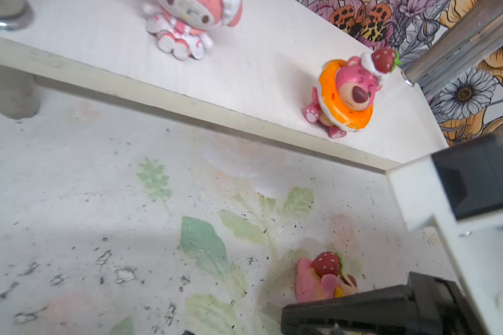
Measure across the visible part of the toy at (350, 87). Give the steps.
Actual span ~ 4.3 cm
Edge pixels: (322, 72), (373, 99)
Span in pixels = sqrt((373 - 322)**2 + (99 - 72)**2) = 58 px
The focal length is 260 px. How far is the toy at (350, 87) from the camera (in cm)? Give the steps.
Distance = focal length * actual span / span in pixels = 260 * 4.3 / 58 = 19.3 cm
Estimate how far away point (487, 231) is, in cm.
12.1
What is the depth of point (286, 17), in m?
0.28
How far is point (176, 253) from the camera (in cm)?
18.5
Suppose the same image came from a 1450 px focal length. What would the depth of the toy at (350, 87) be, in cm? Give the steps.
Distance = focal length * actual span / span in pixels = 1450 * 4.3 / 58 = 107.5 cm
